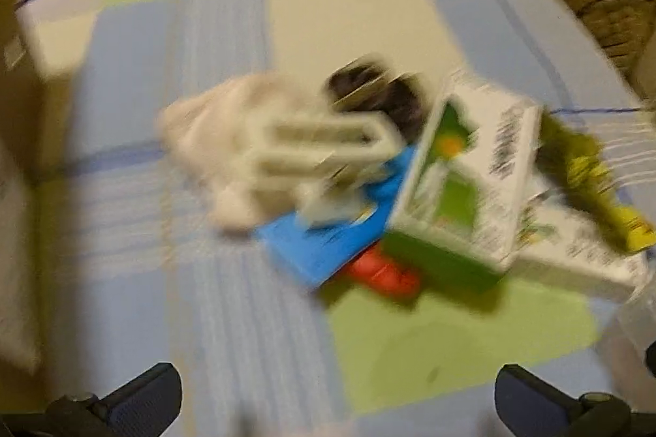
The small carton at 457,205 appears at a camera distance of 0.21 metres.
The small carton at 457,205 is roughly 0.05 metres across.
